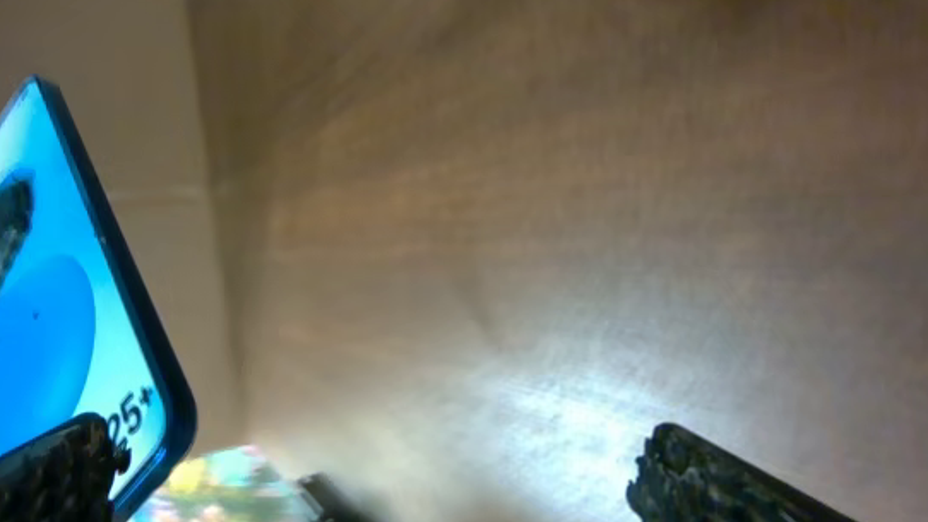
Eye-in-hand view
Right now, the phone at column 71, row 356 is 94 millimeters from the gripper tips.
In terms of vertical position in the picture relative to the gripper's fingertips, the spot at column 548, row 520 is further down.
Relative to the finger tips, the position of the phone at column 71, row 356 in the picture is higher.
